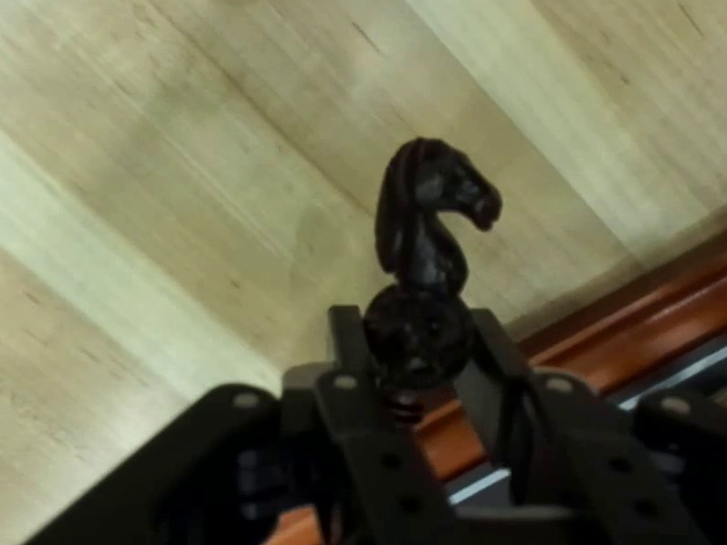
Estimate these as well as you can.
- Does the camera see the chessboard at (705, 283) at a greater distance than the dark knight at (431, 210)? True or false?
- True.
